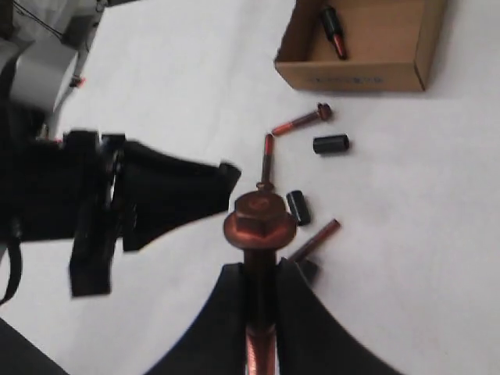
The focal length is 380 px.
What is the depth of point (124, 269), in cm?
49.3
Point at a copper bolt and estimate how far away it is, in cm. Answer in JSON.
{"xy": [260, 223], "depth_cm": 9.0}
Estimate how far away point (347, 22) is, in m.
0.421
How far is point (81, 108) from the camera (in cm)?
67.9
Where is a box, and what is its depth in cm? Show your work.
Position in the image: (355, 74)
Edge pixels: (280, 46), (435, 46)
Apparent size = 435 - 280 = 155 px
True size: about 14.8 cm
Depth = focal length * true size / apparent size = 380 * 14.8 / 155 = 36.3 cm
